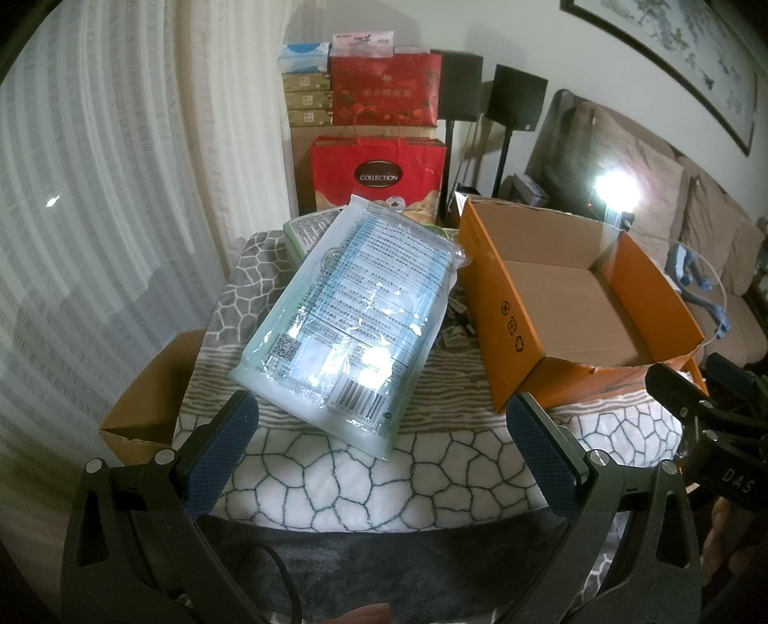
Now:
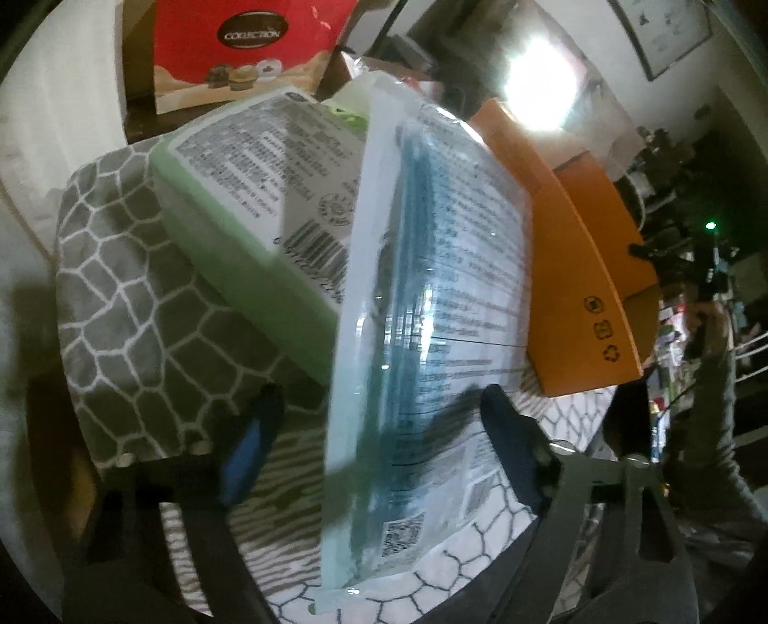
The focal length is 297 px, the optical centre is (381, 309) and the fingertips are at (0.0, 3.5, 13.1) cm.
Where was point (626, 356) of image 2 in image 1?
[528, 344]
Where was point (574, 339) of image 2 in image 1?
[501, 344]
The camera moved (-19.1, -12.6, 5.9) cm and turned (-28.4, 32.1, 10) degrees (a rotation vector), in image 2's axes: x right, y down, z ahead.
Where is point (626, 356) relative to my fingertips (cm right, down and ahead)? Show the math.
Match in image 1: (528, 344)
Lens distortion: too large to triangulate
Depth: about 15.5 cm
Right of the camera: about 17.4 cm
Down from the camera: about 3.4 cm
From the fingertips = (right, down, depth) - fingertips = (17.4, 3.4, 15.5) - (0.0, 3.5, 13.1) = (17.4, -0.1, 2.4) cm
Is that point where the fingertips would close? no
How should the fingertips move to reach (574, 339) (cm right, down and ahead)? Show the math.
Match in image 1: (501, 344)
Lens distortion: too large to triangulate
Depth: about 19.1 cm
Right of the camera: about 14.7 cm
Down from the camera: about 2.3 cm
From the fingertips = (right, down, depth) - fingertips = (14.7, 2.3, 19.1) - (0.0, 3.5, 13.1) = (14.7, -1.2, 6.0) cm
Is that point where the fingertips would close? no
